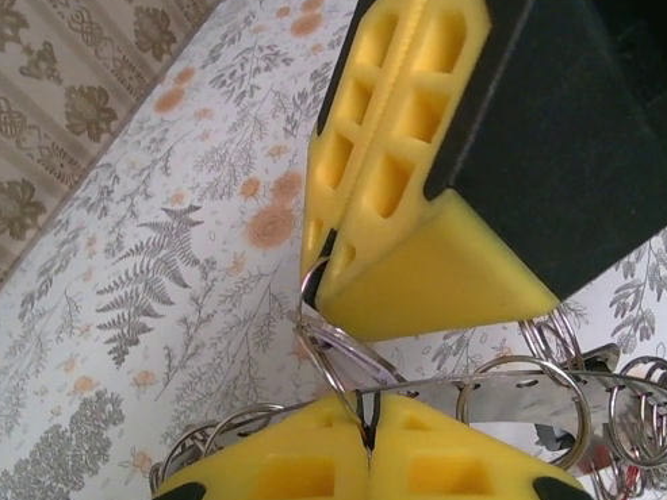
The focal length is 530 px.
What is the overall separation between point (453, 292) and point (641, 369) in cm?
25.3

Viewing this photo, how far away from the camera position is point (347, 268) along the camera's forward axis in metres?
0.091

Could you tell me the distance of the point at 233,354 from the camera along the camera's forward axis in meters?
0.392

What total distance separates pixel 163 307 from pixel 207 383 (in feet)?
0.294

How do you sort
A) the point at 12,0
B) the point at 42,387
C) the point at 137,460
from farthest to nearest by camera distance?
1. the point at 12,0
2. the point at 42,387
3. the point at 137,460

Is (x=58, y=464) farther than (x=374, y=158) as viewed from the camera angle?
Yes

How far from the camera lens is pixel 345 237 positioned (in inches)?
3.64

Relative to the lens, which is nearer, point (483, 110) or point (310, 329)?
point (483, 110)

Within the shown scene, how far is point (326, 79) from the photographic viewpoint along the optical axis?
0.529 metres

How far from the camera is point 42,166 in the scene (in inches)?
23.30

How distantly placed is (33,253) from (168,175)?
0.162m

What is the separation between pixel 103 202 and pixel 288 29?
0.932ft

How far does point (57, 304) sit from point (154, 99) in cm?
26.9

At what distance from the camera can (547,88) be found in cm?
6.9

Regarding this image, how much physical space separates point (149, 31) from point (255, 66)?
186mm

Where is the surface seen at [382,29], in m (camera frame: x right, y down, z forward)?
(0.009, -0.042, 0.099)

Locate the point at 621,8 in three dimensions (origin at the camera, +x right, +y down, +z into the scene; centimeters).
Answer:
(4.4, -3.7, 7.7)

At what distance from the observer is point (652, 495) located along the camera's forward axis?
0.253 m

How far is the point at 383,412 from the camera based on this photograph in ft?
0.273

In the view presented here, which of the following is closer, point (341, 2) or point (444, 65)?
point (444, 65)

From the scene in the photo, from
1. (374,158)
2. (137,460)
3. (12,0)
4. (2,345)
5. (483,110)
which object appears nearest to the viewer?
(483,110)

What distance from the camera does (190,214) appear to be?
0.494 meters

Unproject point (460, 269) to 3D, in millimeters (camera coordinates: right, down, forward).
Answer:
(20, 3, 81)
